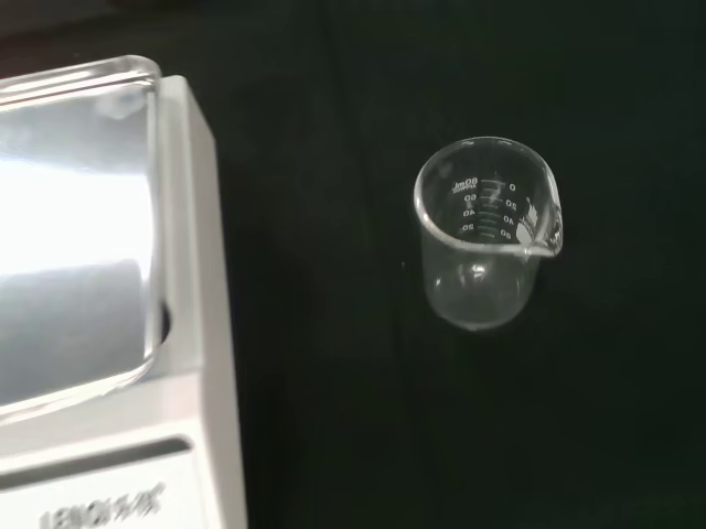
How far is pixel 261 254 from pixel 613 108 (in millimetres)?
204

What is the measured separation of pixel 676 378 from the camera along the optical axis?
0.291 meters

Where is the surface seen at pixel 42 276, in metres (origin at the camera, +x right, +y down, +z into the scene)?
(-0.122, 0.004, 0.264)

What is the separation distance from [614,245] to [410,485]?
0.150m

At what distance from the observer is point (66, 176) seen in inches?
11.27

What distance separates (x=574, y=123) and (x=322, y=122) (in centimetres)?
13.7

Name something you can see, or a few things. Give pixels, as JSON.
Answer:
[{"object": "beaker", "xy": [487, 235]}]

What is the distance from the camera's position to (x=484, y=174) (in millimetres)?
286

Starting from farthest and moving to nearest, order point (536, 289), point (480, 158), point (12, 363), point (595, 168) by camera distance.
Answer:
point (595, 168) → point (536, 289) → point (480, 158) → point (12, 363)

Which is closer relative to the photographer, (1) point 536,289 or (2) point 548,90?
(1) point 536,289

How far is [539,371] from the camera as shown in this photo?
0.975 feet

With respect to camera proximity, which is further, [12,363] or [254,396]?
[254,396]

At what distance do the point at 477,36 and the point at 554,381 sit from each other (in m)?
0.216

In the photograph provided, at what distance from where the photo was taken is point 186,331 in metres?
0.260

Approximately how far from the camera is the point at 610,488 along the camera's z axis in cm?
27.1

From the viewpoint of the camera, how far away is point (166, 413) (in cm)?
24.3

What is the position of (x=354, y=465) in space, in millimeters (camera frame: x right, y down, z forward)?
(-1, 84, 284)

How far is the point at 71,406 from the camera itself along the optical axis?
0.802 feet
